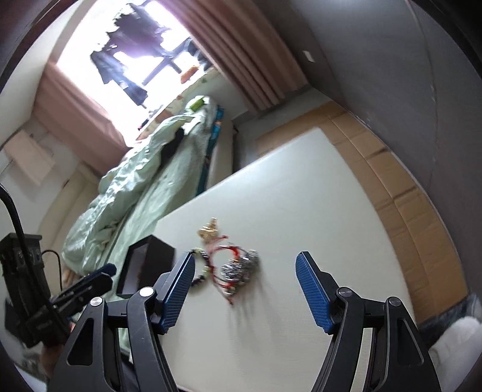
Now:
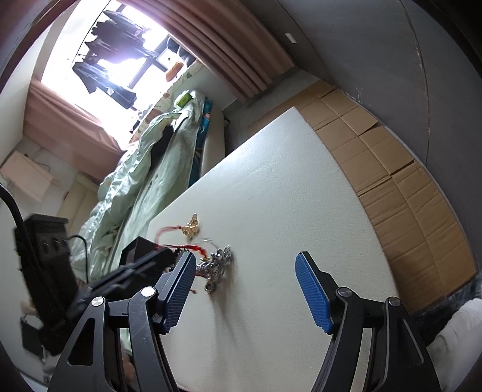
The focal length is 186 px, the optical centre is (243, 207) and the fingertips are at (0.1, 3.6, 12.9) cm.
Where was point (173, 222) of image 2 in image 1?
[187, 224]
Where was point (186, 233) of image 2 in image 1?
[202, 236]
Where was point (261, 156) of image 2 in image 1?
[287, 171]
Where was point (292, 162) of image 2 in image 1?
[318, 180]
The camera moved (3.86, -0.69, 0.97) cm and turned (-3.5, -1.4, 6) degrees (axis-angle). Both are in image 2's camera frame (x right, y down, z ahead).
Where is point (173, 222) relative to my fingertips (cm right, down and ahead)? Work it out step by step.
Match in image 1: (187, 224)
Lens distortion: too large to triangulate
Depth by eye ≈ 35.4 cm
Right of the camera ≈ -14.2 cm
Down from the camera ≈ 3.0 cm
From the fingertips = (right, down, depth) − fingertips = (-14.2, 3.0, 35.4) − (0.1, 3.6, 12.9) = (-14.3, -0.6, 22.5) cm
Between the fingers? no
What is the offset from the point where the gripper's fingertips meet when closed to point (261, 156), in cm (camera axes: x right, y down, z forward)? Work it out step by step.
Match in image 1: (287, 171)
Lens distortion: small
Without the rotation = (287, 171) rotated by (3.5, 1.4, -6) degrees = (288, 154)
Parallax in x = 288 − 261 = 27 px
Pixels from centre = 288 − 243 = 45 px
Depth = (focal length × move right − pixels from centre × move ahead) / parallax = (186 × 3.86 − 45 × 0.97) / 27 = (717.96 − 43.65) / 27 = 674.31 / 27 = 25.0 cm
Right of the camera ≈ 2.5 cm
Down from the camera ≈ -7.1 cm
From the fingertips = (right, down, depth) − fingertips = (2.5, -7.1, 25.0) − (0.1, 3.6, 12.9) = (2.4, -10.7, 12.1) cm
Between the fingers? no
